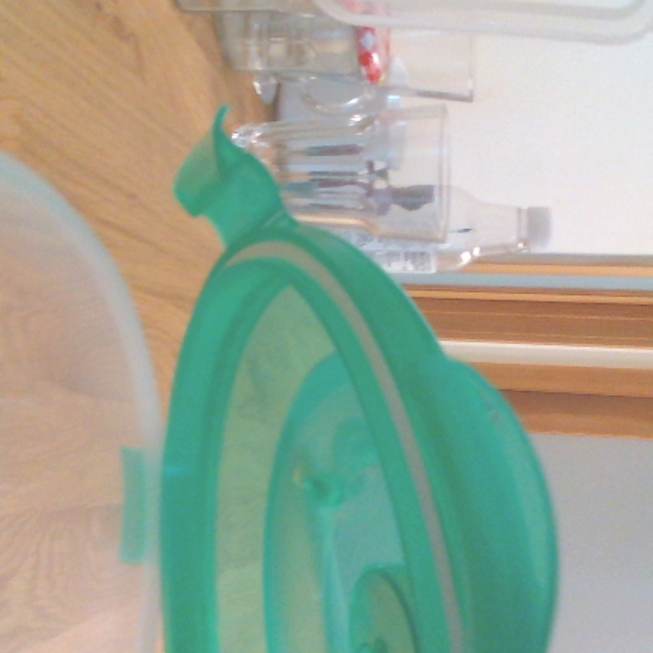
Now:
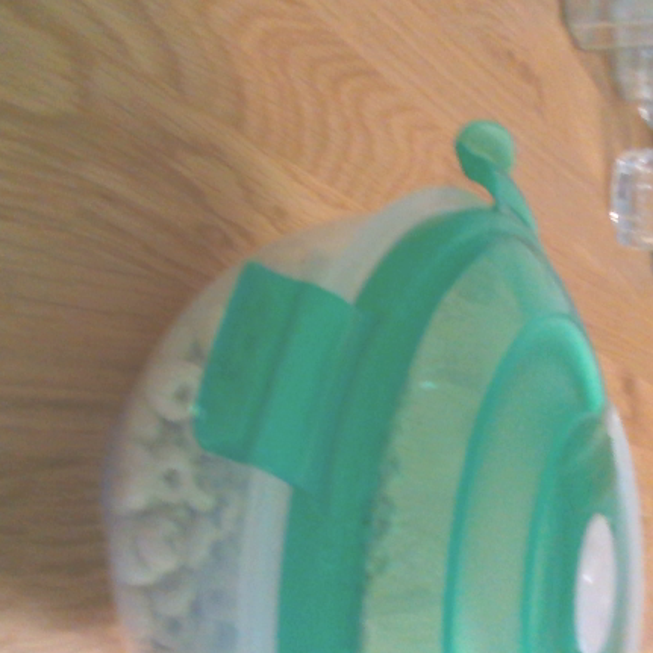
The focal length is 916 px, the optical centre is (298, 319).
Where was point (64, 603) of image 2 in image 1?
out of view
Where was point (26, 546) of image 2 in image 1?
out of view
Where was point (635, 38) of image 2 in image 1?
[240, 2]
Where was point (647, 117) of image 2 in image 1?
[261, 91]
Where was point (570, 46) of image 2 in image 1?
[171, 5]
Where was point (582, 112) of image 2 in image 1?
[191, 80]
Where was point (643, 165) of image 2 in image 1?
[257, 139]
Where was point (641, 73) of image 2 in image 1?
[252, 43]
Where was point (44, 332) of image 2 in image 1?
out of view
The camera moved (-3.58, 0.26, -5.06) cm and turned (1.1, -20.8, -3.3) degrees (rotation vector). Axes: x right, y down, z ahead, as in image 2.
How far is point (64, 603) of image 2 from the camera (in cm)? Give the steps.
Same point in image 1: out of view, so can't triangulate
Estimated depth ≈ 24.0 cm
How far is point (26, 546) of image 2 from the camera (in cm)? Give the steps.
Same point in image 1: out of view, so can't triangulate
Estimated depth ≈ 22.8 cm
